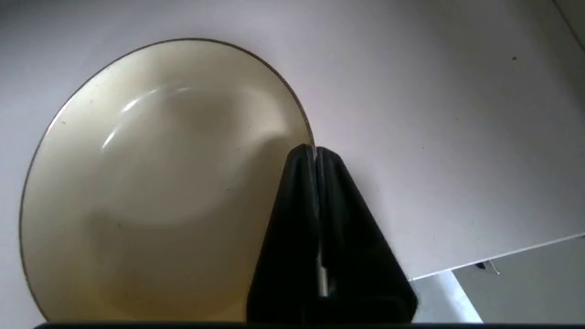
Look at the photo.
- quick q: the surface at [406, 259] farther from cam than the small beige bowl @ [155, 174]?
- no
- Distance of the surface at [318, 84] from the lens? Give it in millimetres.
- 175 millimetres
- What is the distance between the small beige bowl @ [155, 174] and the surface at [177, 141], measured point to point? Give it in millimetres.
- 23 millimetres
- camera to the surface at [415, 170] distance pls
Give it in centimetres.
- 15.2 centimetres
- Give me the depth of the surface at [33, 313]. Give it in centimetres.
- 17.9 centimetres
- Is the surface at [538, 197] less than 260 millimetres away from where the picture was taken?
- yes
